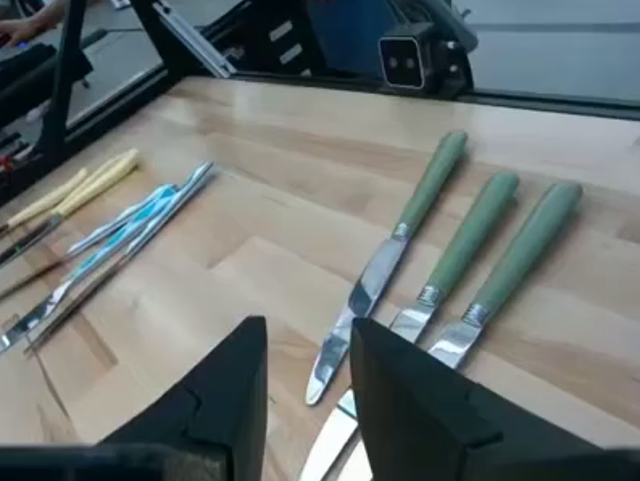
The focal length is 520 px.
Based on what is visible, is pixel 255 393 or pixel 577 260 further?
pixel 577 260

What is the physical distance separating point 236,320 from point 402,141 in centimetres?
19.1

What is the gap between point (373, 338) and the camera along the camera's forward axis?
0.312ft

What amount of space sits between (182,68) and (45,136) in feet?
0.716

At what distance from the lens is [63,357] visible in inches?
13.96

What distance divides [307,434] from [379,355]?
0.577ft

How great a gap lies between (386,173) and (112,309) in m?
0.227

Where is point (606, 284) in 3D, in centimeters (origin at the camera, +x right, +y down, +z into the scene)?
(13.2, 2.1, 25.7)

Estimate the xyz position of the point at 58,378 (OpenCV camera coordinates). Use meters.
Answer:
(-0.179, 0.095, 0.338)

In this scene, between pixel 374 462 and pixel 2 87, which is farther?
pixel 2 87

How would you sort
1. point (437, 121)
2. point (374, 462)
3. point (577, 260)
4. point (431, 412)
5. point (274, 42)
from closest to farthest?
point (431, 412) → point (374, 462) → point (577, 260) → point (437, 121) → point (274, 42)

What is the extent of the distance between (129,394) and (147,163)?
328 millimetres

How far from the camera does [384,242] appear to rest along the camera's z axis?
0.322 metres

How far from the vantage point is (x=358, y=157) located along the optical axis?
414 millimetres

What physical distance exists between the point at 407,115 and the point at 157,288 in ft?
0.795

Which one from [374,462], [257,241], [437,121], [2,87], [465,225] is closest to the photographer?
[374,462]

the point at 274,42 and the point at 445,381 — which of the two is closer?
the point at 445,381

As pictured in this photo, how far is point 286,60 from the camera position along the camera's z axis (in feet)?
2.793

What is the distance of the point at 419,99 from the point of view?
0.450 m

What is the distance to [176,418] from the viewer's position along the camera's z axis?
0.062 m

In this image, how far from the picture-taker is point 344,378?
265 mm

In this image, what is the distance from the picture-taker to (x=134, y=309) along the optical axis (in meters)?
0.369

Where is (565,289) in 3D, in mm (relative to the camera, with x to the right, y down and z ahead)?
(116, 24, 262)
